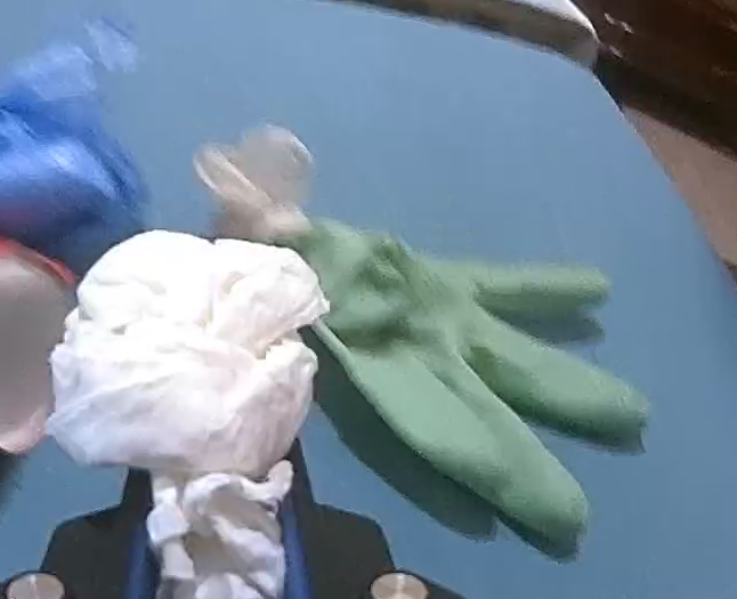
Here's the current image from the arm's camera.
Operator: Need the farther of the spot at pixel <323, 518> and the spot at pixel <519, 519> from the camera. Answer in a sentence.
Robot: Of the spot at pixel <323, 518> and the spot at pixel <519, 519>, the more remote from the camera is the spot at pixel <519, 519>.
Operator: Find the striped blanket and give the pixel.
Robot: I can't spot any striped blanket.
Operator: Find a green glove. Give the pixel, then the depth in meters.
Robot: <452, 366>, 0.208 m
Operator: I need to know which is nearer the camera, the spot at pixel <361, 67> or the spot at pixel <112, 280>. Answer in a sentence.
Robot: Between the spot at pixel <361, 67> and the spot at pixel <112, 280>, the one closer to the camera is the spot at pixel <112, 280>.
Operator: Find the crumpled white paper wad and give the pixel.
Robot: <189, 366>
